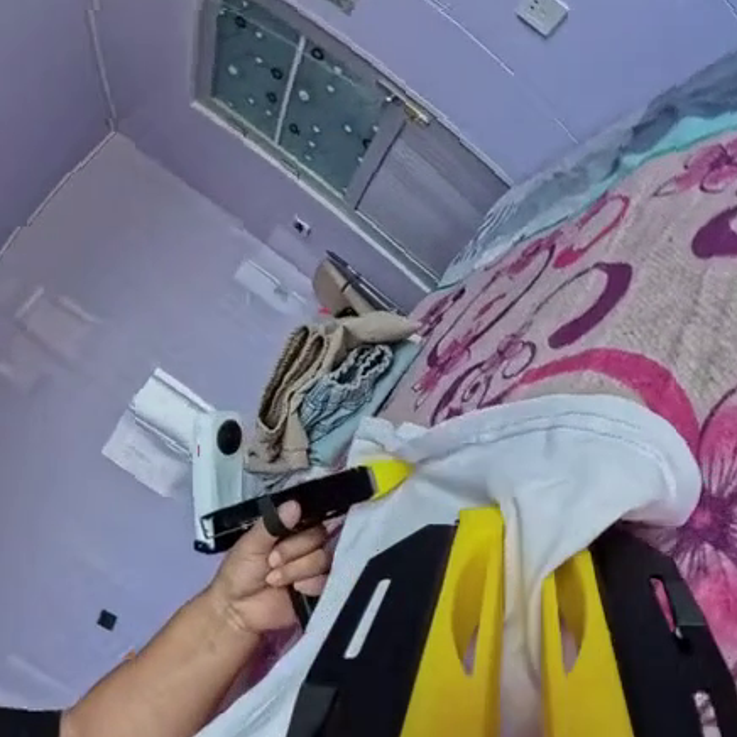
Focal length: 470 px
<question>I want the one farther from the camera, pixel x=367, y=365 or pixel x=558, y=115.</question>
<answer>Pixel x=558, y=115, it's more distant.</answer>
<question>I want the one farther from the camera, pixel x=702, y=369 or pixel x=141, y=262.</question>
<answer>Pixel x=141, y=262, it's more distant.</answer>
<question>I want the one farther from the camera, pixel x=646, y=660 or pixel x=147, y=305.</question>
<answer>Pixel x=147, y=305, it's more distant.</answer>
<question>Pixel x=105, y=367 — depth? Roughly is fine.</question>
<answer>I'd say 2.9 m.</answer>
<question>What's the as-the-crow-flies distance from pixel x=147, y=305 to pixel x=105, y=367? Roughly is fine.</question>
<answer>They're about 0.5 m apart.</answer>
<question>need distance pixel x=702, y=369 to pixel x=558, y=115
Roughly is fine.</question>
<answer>They're about 1.3 m apart.</answer>
